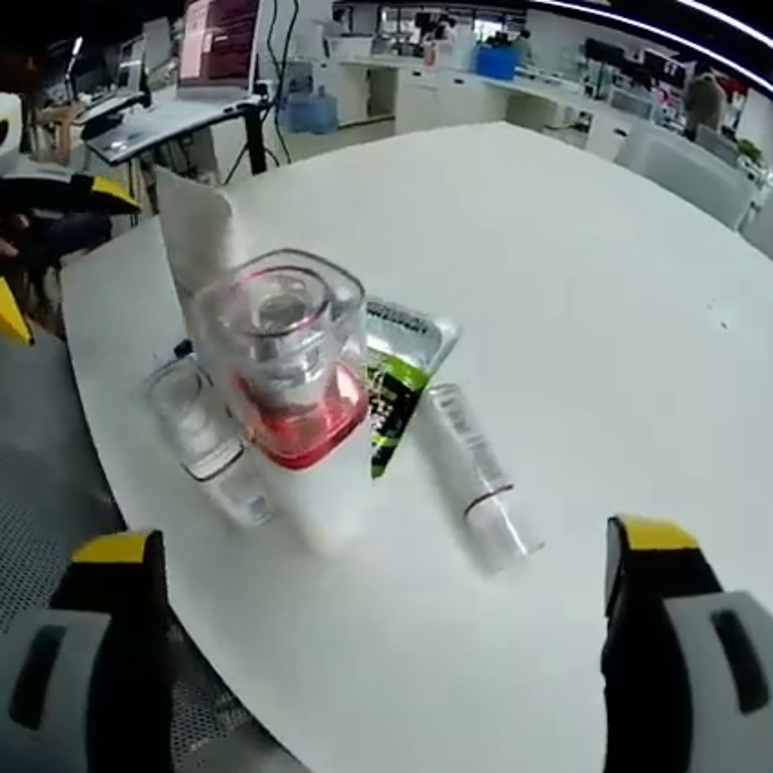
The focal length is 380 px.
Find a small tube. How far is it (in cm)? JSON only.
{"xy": [501, 532], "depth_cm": 18.5}
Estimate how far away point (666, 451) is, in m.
0.237
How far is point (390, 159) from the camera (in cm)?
61.7
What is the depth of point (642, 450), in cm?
24.0
